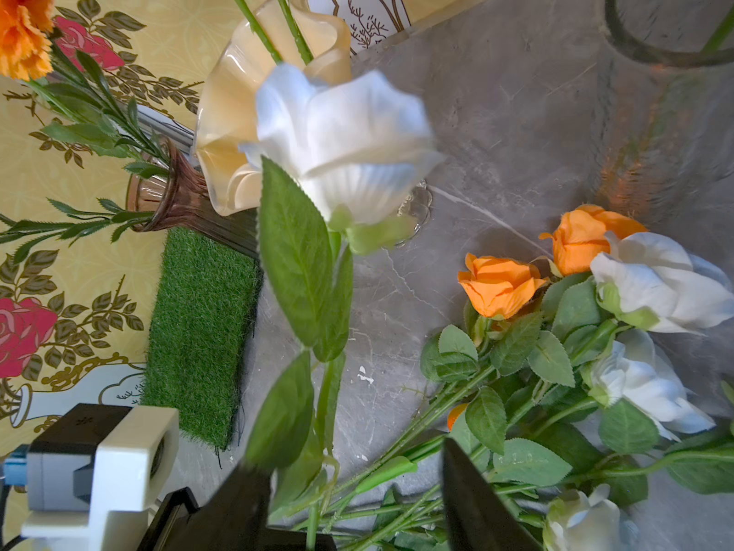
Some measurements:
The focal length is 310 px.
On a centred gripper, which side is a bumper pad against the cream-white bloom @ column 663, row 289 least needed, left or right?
left
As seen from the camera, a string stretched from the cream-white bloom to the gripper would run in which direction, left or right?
left
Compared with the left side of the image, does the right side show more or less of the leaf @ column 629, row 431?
more
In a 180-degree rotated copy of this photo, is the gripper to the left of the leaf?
no
